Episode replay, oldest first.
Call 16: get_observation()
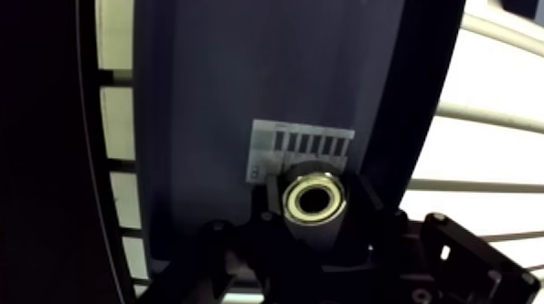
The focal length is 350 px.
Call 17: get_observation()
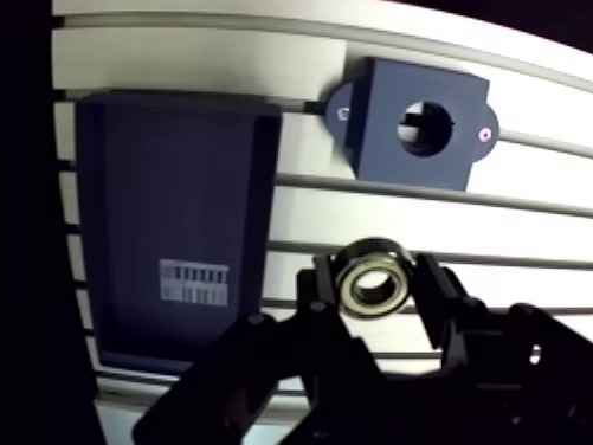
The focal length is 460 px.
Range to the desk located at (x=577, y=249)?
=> About 33.6 cm
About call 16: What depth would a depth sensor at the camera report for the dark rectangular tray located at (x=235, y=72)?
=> About 15.1 cm
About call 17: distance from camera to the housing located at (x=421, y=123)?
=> About 28.3 cm
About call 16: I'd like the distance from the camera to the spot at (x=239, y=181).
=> About 17.9 cm
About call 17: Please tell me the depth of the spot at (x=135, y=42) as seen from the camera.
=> About 25.5 cm
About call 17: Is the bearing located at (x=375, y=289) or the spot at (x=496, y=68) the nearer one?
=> The bearing located at (x=375, y=289)
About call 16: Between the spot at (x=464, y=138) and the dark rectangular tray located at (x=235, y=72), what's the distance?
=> About 13.8 cm
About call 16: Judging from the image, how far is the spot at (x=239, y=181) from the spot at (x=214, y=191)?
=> About 1.4 cm
